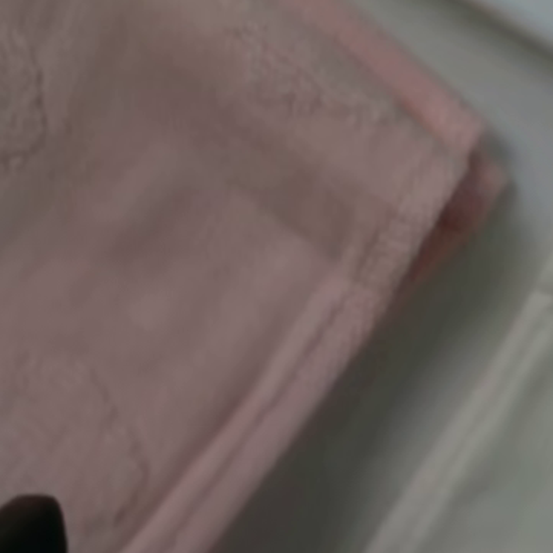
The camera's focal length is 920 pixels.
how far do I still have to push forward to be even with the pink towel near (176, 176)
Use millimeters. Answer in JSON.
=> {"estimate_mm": 67}
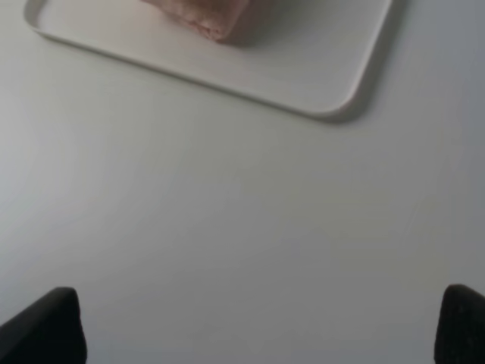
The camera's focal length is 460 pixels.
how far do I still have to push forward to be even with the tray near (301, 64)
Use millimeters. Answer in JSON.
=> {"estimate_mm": 355}
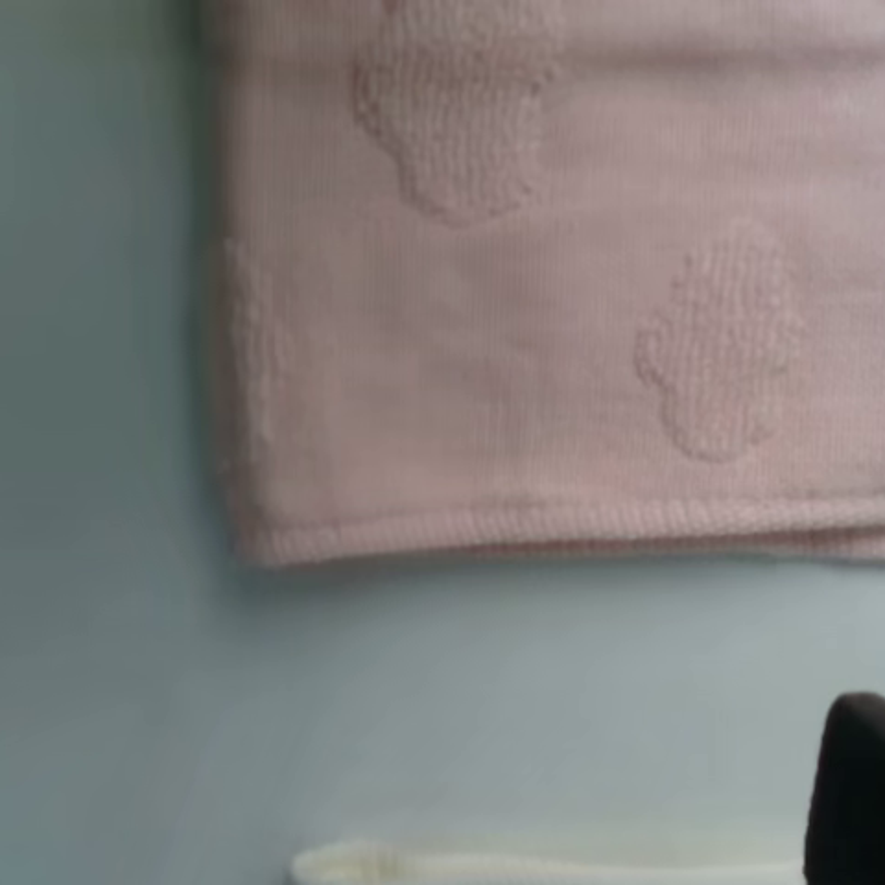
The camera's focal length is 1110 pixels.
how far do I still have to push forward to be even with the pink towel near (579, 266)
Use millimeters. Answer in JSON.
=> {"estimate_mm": 84}
